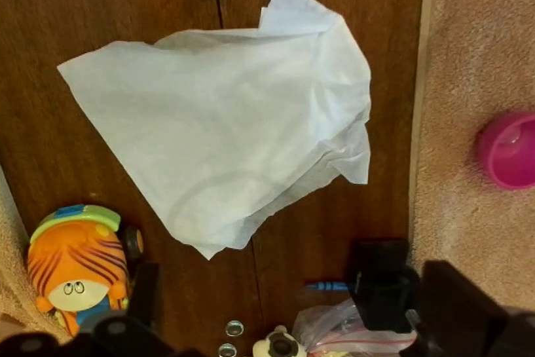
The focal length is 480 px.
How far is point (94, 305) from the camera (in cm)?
37.6
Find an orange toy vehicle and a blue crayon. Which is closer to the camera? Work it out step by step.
Orange toy vehicle: pixel (79, 256), depth ≈ 36.3 cm
Blue crayon: pixel (327, 285), depth ≈ 45.6 cm
Comparison: 36.3 < 45.6
Closer: orange toy vehicle
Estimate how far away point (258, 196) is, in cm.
39.6
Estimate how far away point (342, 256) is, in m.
0.448
